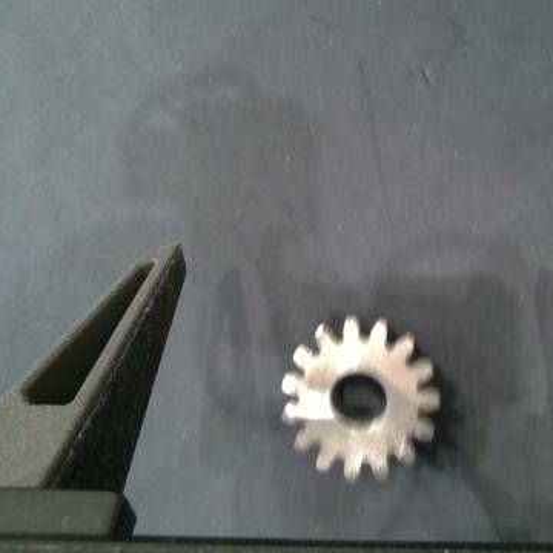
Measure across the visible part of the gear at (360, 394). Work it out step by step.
True size ≈ 3.7 cm
Endpoints: (357, 319), (364, 462)
Size in the image = √((364 − 357)² + (462 − 319)²) = 143 px
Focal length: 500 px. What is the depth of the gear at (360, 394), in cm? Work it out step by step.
Depth = focal length × true size / size in the image = 500 × 3.7 / 143 = 12.9 cm
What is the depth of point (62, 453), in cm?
6.8
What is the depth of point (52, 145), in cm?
17.2
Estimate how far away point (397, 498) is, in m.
0.152
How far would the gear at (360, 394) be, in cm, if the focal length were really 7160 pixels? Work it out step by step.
Depth = focal length × true size / size in the image = 7160 × 3.7 / 143 = 185.3 cm
